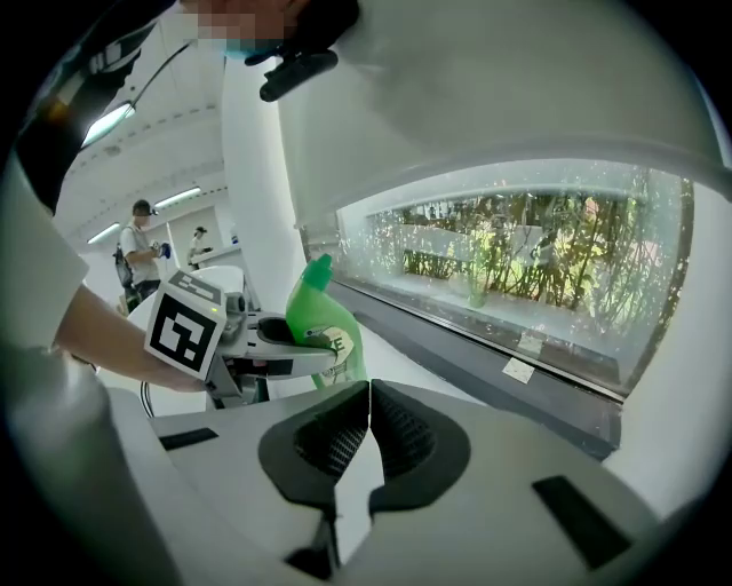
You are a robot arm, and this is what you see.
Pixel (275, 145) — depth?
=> ~43.7 cm.
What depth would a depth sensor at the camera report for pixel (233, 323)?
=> ~15.0 cm.
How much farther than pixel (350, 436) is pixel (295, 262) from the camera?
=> ~53.2 cm.
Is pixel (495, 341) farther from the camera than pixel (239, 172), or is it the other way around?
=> Pixel (239, 172).
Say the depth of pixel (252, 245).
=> ~52.9 cm.
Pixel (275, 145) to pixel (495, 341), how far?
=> ~81.7 cm.
